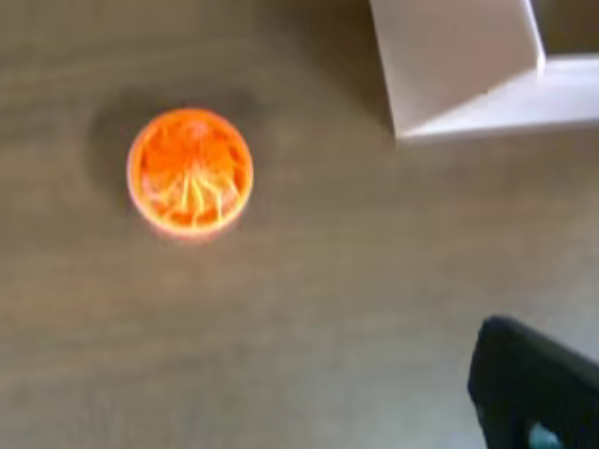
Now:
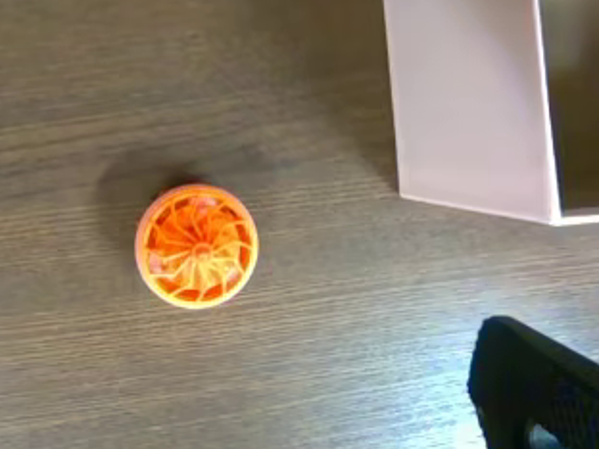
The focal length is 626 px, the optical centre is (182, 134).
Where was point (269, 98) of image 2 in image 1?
[258, 44]
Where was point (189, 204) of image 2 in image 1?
[180, 126]
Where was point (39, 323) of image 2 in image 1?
[28, 264]
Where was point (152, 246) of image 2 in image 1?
[144, 168]
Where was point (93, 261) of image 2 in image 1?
[85, 200]
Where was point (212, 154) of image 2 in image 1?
[203, 95]
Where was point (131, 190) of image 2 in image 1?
[125, 131]
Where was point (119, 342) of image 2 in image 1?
[113, 285]
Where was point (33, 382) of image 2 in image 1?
[20, 328]
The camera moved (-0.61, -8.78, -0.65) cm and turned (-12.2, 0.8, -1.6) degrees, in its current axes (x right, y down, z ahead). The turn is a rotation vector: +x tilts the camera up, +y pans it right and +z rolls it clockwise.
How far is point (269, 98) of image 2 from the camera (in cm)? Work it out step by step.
In image 1: (258, 44)
Lens distortion: small
Corrected for the turn = (258, 44) rotated by (12.2, -0.8, 1.6) degrees = (258, -96)
Parallax in y = -96 − 98 = -194 px
Pixels from centre = -96 − 134 = -230 px
Depth = (focal length × move down − pixels from centre × move ahead) ÷ parallax = (626 × (-8.78) − (-230) × (-0.65)) ÷ (-194) = (-5496.28 − 149.5) ÷ (-194) = -5645.78 ÷ (-194) = 29.1 cm
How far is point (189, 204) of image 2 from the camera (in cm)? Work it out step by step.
In image 1: (180, 126)
Lens distortion: small
Corrected for the turn = (180, 126) rotated by (12.2, -0.8, 1.6) degrees = (173, -10)
Parallax in y = -10 − 204 = -214 px
Pixels from centre = -10 − 134 = -144 px
Depth = (focal length × move down − pixels from centre × move ahead) ÷ parallax = (626 × (-8.78) − (-144) × (-0.65)) ÷ (-214) = (-5496.28 − 93.6) ÷ (-214) = -5589.88 ÷ (-214) = 26.1 cm
